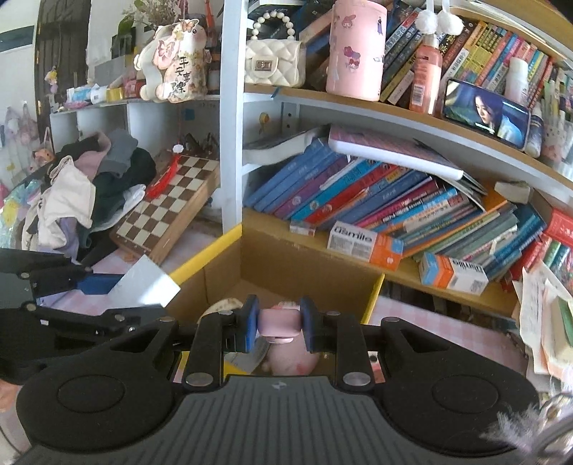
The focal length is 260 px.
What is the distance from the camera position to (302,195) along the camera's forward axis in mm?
554

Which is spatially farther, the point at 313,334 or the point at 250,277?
the point at 250,277

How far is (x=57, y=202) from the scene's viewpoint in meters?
0.40

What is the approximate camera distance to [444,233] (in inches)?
17.47

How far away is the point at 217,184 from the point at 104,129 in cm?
73.6

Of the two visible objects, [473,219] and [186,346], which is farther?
[473,219]

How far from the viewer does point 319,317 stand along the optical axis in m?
0.10

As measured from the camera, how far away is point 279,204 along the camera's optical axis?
589 mm

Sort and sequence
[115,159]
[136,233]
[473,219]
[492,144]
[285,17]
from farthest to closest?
1. [115,159]
2. [136,233]
3. [473,219]
4. [285,17]
5. [492,144]

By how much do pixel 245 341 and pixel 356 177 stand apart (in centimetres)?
45.2

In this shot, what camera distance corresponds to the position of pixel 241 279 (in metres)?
0.49

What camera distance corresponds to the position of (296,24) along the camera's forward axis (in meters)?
0.35

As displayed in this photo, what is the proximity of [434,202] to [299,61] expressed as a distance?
344 millimetres

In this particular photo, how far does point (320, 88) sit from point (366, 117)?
20.9 centimetres

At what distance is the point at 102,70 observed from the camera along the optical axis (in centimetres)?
82.1

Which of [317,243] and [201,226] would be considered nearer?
[317,243]

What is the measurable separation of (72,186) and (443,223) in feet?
2.52

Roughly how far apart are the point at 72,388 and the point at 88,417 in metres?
0.01

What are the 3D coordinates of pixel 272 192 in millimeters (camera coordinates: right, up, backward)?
(-10, 99, -586)

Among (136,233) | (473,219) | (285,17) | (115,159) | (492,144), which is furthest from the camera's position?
(115,159)

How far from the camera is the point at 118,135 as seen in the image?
590 millimetres

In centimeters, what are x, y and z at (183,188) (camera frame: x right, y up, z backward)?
(-20.1, 10.6, -54.3)

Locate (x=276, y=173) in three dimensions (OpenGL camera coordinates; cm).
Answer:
(-0.2, 13.8, -56.1)
